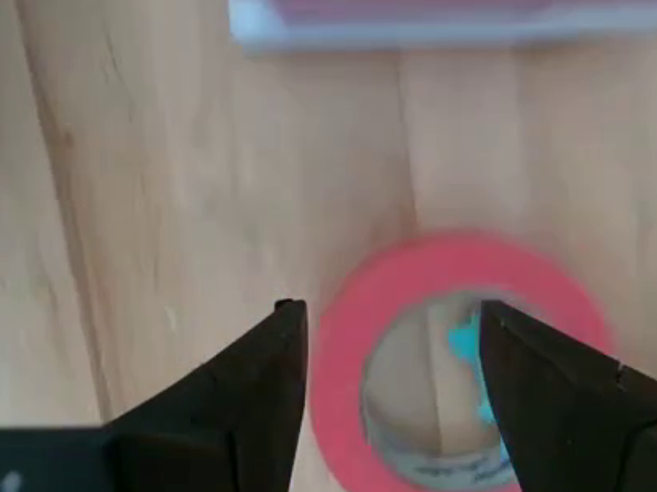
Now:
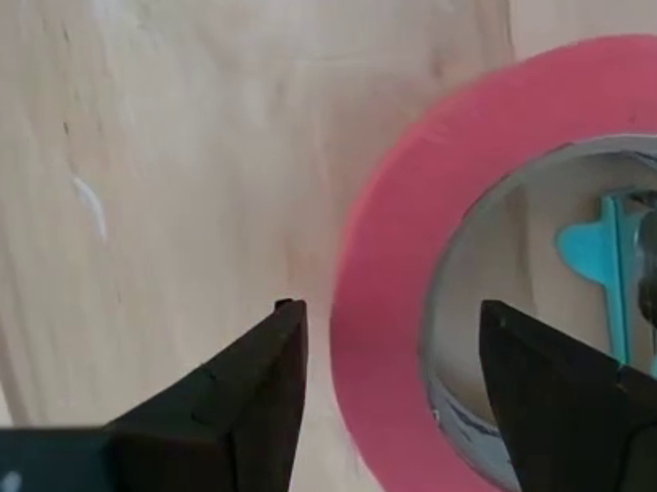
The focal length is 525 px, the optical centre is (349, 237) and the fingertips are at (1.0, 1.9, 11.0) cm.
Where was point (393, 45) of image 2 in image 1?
[350, 224]
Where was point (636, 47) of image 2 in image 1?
[481, 236]
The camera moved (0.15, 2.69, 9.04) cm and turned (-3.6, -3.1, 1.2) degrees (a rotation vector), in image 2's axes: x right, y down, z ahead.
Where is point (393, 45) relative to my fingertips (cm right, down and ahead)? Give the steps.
Same point in image 1: (350, 224)
Lens distortion: small
With the camera's turn undone = (350, 224) rotated by (3.6, 3.1, -1.2) degrees = (378, 191)
Shift in y = 191 − 45 = 146 px
Pixels from centre = 191 − 237 = -46 px
Depth = (focal length × move down − pixels from centre × move ahead) ÷ shift = (525 × 2.69 − (-46) × 9.04) ÷ 146 = (1412.25 − (-415.84)) ÷ 146 = 1828.09 ÷ 146 = 12.5 cm
Right of the camera = (x − centre x) × depth ÷ focal length = (393 − 349) × 12.5 ÷ 525 = 1.0 cm
Down from the camera = (y − centre y) × depth ÷ focal length = (45 − 237) × 12.5 ÷ 525 = -4.6 cm
From the fingertips = (right, down, depth) − fingertips = (1.0, -4.6, 12.5) − (1.0, 1.9, 11.0) = (0.0, -6.5, 1.5) cm
Between the fingers? no
